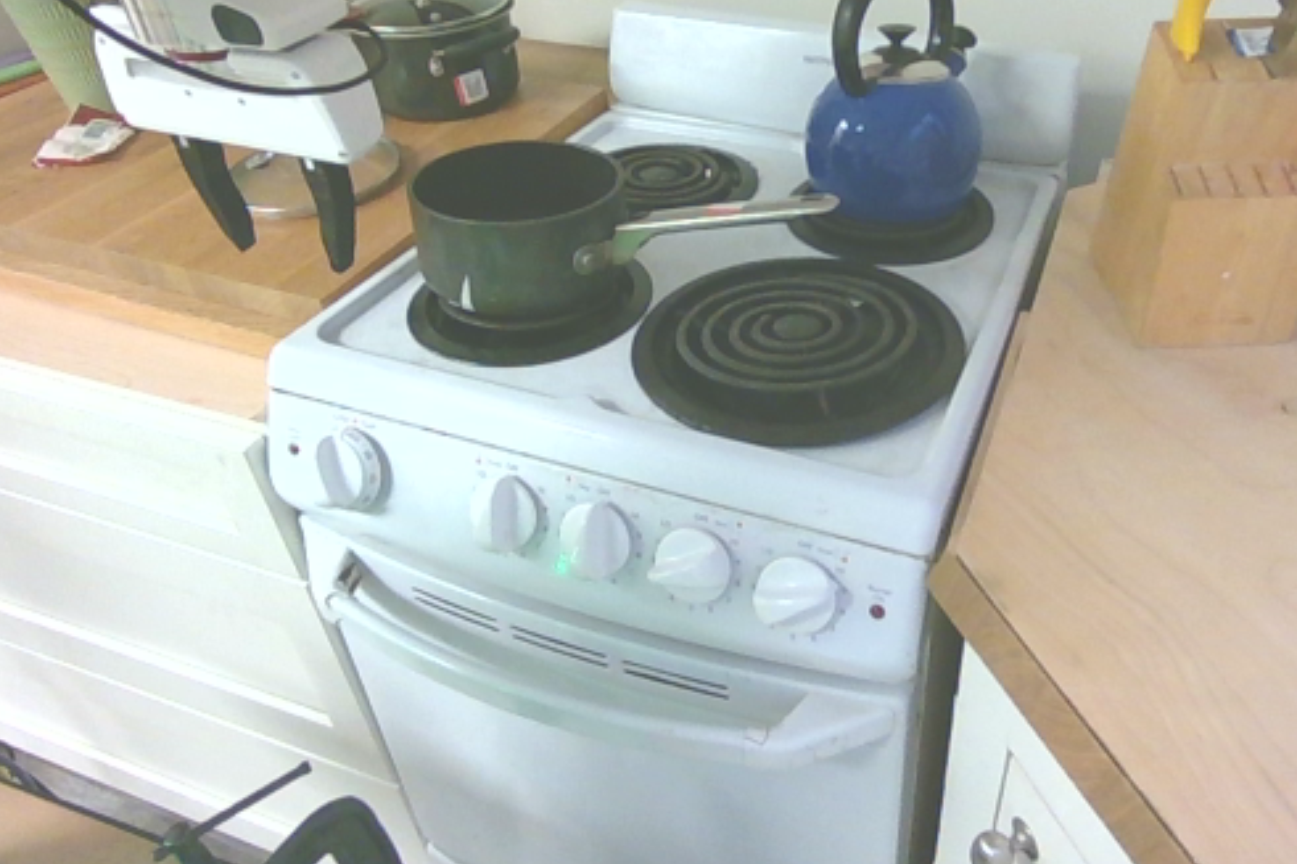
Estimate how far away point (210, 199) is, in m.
0.722
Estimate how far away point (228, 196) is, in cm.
72.5
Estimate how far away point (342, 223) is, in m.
0.705
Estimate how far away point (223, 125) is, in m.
0.663
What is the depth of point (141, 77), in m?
0.666
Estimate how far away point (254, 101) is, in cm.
64.1
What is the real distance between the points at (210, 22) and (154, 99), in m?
0.118
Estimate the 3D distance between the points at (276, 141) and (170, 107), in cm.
8.4
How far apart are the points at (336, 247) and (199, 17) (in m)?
0.172
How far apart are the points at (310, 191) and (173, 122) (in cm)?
10.2
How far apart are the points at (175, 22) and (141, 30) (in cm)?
2.7
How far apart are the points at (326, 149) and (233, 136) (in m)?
0.076
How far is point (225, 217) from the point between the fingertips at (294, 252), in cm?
5.1
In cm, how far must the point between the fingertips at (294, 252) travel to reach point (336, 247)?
5.5
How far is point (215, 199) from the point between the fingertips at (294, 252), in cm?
6.2
